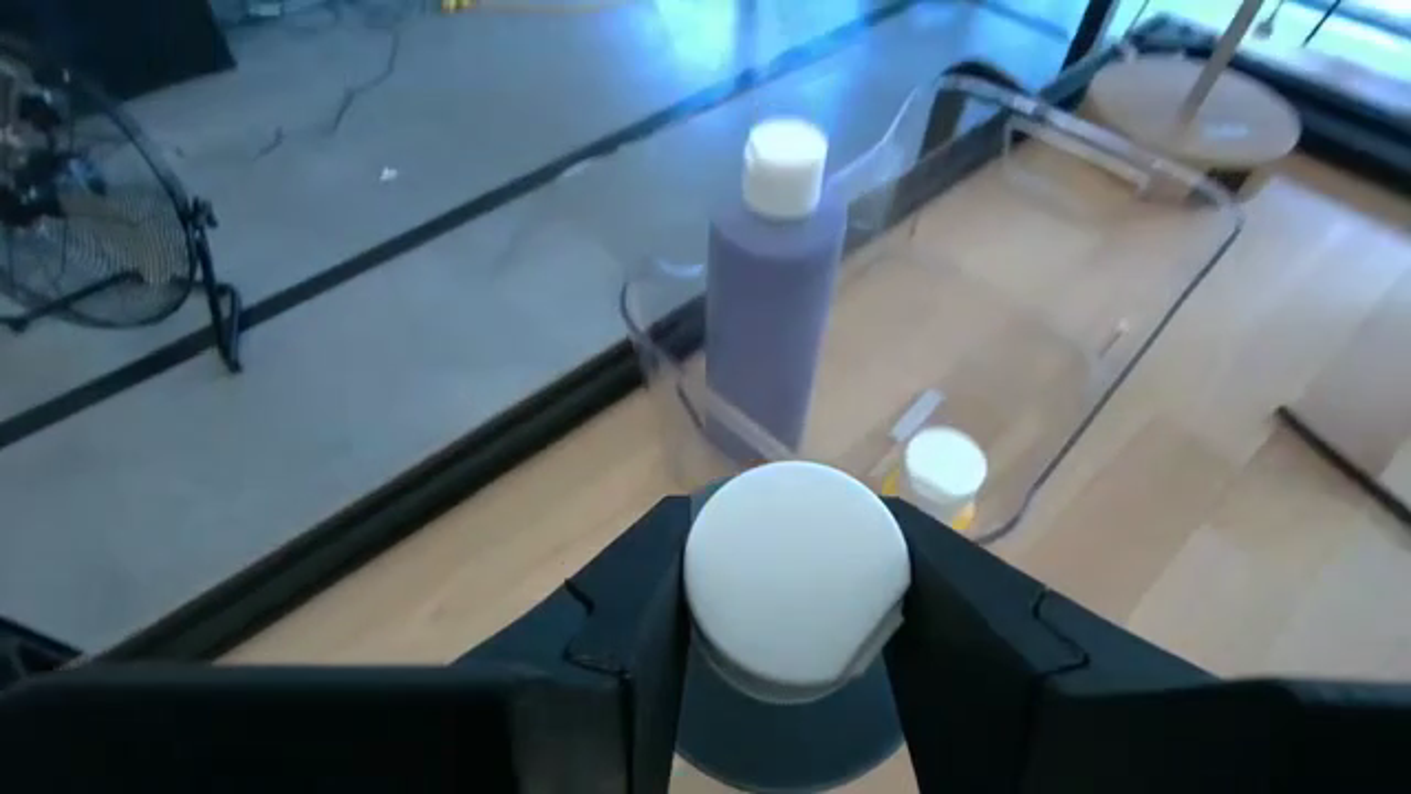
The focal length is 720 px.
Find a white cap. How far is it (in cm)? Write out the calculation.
Pixel: (785, 146)
Edge pixels: (775, 219), (791, 117)
Size in pixels = √((791 − 775)² + (219 − 117)²) = 103 px
Actual size ≈ 3.5 cm
Depth = focal length × actual size / size in pixels = 720 × 3.5 / 103 = 24.5 cm
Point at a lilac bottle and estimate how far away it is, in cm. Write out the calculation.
Pixel: (777, 232)
Edge pixels: (708, 267), (831, 291)
Size in pixels = √((831 − 708)² + (291 − 267)²) = 125 px
Actual size ≈ 4.7 cm
Depth = focal length × actual size / size in pixels = 720 × 4.7 / 125 = 27.1 cm
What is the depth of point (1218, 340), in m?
0.413
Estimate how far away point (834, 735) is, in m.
0.098
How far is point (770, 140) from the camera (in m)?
0.238
